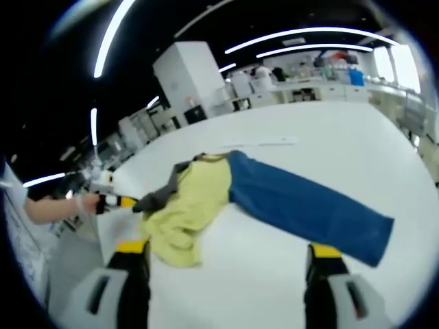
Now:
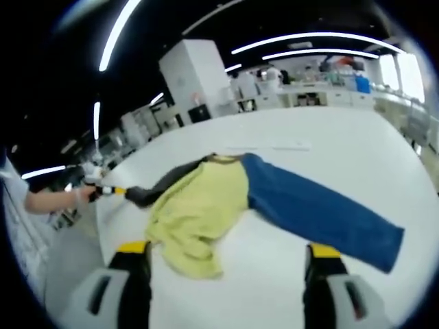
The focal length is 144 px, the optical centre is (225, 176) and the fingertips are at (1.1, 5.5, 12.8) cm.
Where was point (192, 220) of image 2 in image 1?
[177, 215]
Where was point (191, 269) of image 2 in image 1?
[174, 259]
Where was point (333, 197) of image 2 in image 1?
[315, 190]
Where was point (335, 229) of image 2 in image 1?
[316, 221]
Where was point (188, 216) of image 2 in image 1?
[174, 211]
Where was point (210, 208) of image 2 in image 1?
[194, 204]
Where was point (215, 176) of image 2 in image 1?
[202, 174]
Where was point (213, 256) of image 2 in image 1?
[194, 246]
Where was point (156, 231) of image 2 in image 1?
[147, 226]
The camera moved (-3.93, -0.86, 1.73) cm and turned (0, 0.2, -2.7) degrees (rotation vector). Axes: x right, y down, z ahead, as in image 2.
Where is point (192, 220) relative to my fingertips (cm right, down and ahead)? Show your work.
In image 1: (177, 215)
Lens distortion: too large to triangulate
Estimated depth ~ 27.2 cm
Right of the camera ~ -6.6 cm
Down from the camera ~ 8.8 cm
Offset = (right, down, depth) - fingertips = (-6.6, 8.8, 27.2) - (1.1, 5.5, 12.8) = (-7.7, 3.3, 14.4) cm
Would closing now pinch that exact spot? no
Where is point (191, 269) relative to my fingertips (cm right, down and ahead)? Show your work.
In image 1: (174, 259)
Lens distortion: too large to triangulate
Estimated depth ~ 18.8 cm
Right of the camera ~ -5.4 cm
Down from the camera ~ 14.7 cm
Offset = (right, down, depth) - fingertips = (-5.4, 14.7, 18.8) - (1.1, 5.5, 12.8) = (-6.5, 9.2, 6.0) cm
Would closing now pinch that exact spot? no
